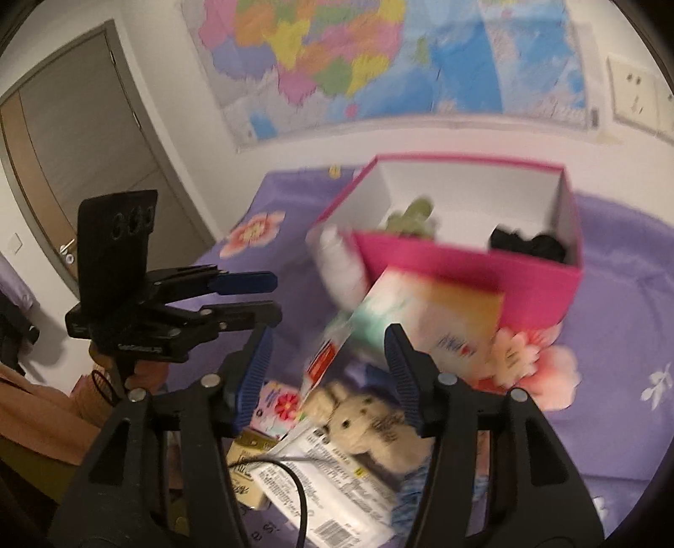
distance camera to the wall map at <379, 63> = 32 centimetres
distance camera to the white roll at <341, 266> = 25 centimetres
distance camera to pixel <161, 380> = 19 centimetres
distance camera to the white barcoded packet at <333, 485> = 15 centimetres
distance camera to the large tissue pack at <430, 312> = 20 centimetres
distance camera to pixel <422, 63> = 28 centimetres
